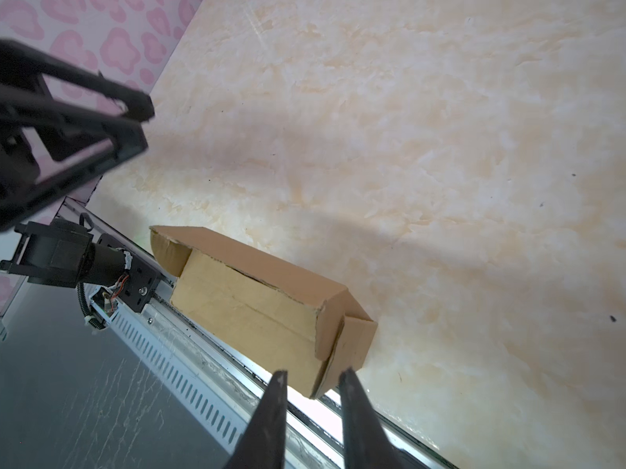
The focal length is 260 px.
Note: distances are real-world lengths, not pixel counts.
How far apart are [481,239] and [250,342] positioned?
0.26 meters

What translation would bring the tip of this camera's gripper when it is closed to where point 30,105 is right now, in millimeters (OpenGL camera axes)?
(-122, 103, -18)

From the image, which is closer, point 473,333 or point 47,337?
point 473,333

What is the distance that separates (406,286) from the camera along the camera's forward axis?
0.31 metres

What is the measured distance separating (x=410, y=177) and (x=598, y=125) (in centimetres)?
19.3

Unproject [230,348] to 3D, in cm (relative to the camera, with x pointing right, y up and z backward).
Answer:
(-11.5, -14.8, -36.5)

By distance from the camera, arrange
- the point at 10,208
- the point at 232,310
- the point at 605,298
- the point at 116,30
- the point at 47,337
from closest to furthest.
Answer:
the point at 10,208 < the point at 232,310 < the point at 605,298 < the point at 47,337 < the point at 116,30

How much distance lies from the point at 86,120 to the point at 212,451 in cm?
36.9

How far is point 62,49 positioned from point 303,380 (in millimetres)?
801

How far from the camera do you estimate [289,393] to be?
32.1 cm

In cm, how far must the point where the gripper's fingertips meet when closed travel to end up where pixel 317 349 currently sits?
5.6

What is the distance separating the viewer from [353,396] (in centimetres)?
7.8

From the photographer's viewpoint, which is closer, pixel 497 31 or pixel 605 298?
pixel 605 298

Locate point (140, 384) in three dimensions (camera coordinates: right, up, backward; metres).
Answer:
(-0.265, -0.214, -0.398)

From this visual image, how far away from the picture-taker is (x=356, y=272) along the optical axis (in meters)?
0.33

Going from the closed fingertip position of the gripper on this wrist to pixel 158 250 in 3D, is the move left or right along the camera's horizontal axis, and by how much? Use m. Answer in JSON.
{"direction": "left", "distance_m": 0.125}

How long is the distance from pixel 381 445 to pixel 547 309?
287 mm

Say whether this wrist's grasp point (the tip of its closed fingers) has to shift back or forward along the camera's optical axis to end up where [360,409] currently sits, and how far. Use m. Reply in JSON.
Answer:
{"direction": "back", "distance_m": 0.021}

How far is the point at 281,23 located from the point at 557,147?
51.2 centimetres

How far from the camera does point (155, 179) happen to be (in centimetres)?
53.2

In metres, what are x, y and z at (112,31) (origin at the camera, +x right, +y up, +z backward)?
(-0.474, 0.447, -0.615)

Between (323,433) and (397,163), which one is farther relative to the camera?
(397,163)

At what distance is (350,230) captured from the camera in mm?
351

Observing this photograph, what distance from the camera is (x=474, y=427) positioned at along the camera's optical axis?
0.821 feet

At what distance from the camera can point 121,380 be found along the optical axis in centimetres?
41.4

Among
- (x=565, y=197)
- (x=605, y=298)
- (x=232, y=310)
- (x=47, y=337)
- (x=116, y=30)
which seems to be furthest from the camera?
(x=116, y=30)

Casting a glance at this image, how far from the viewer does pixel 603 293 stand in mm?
245
